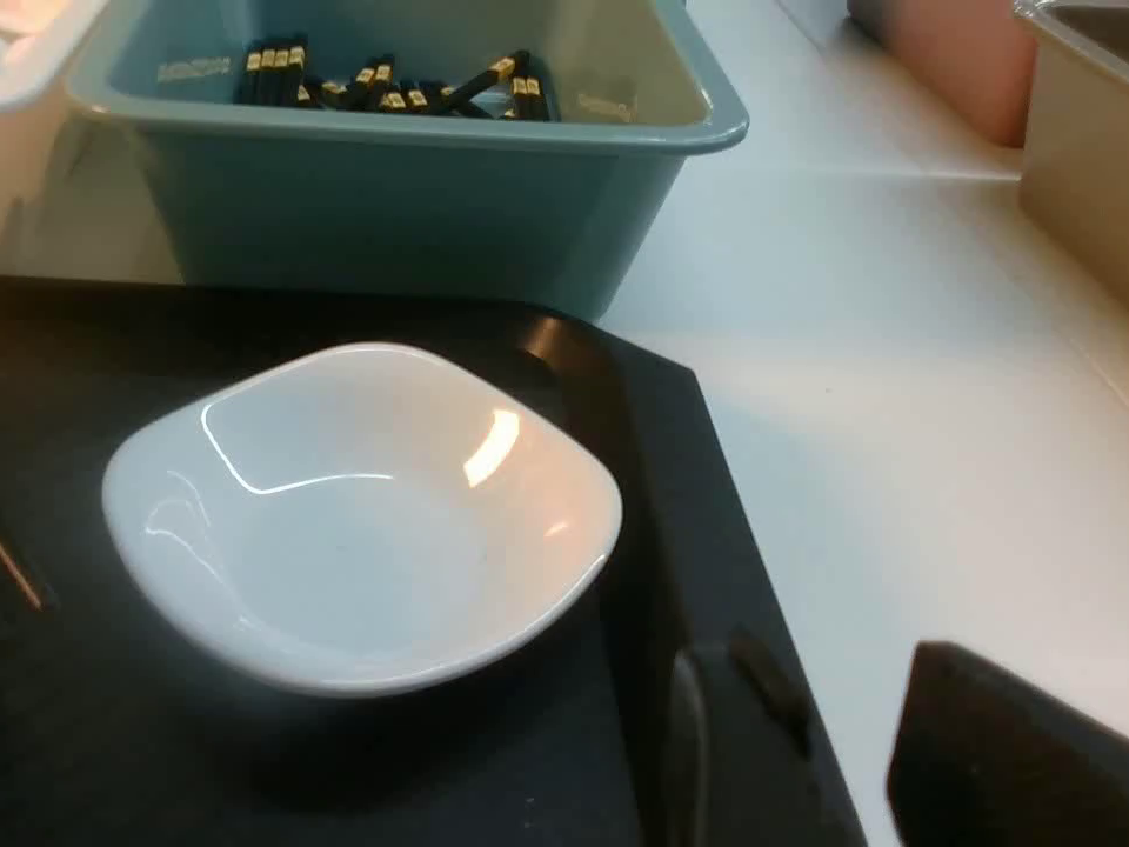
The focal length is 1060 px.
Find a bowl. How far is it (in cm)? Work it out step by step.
Position in the image: (361, 515)
Edge pixels: (159, 610), (568, 436)
Span in pixels = √((568 - 159)² + (610 - 436)²) = 444 px
Physical span ≈ 12.5 cm
Distance from the camera = focal length · physical span / span in pixels = 1060 · 12.5 / 444 = 29.8 cm
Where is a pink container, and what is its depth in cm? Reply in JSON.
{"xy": [957, 39], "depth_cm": 60.0}
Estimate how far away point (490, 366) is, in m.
0.391
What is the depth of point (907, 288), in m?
0.457
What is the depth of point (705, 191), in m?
0.523
